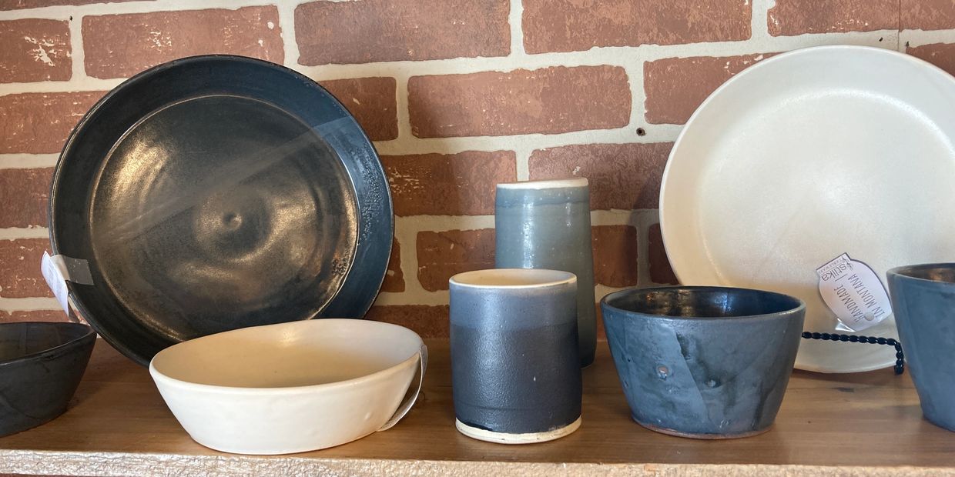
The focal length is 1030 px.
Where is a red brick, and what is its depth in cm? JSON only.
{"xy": [518, 102], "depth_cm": 89.2}
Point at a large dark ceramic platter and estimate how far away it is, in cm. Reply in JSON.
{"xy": [219, 204], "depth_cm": 87.4}
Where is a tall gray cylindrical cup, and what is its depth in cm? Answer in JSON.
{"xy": [551, 239], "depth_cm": 77.8}
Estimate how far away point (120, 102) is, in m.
0.84
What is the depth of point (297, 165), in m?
0.87
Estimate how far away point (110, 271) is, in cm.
84.5
